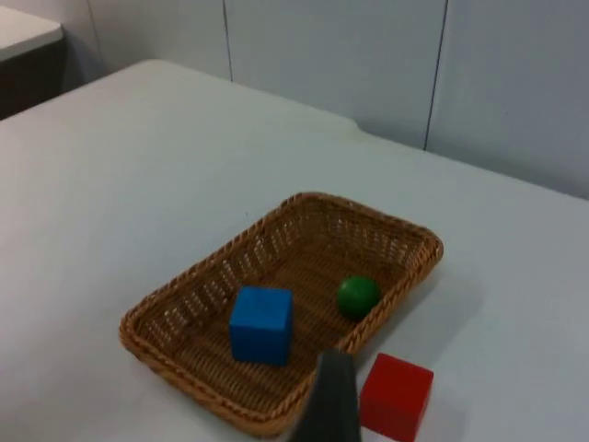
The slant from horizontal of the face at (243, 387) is 0°.
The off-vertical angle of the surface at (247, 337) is 2°.
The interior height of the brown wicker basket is 2 inches.
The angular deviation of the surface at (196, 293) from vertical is 19°.
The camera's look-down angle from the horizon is 37°.
